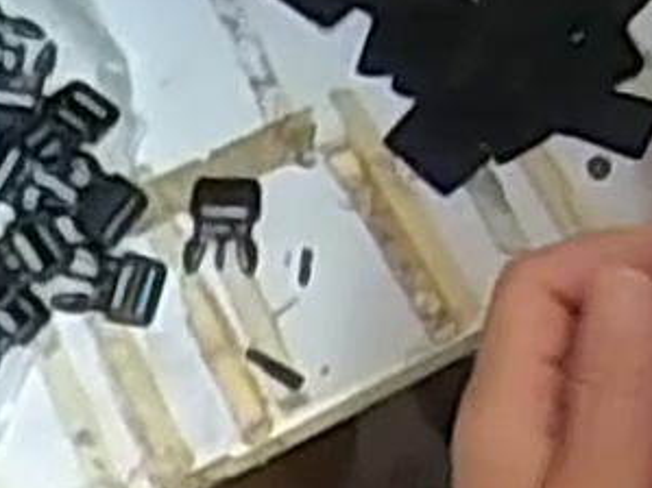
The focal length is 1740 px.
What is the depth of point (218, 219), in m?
0.551
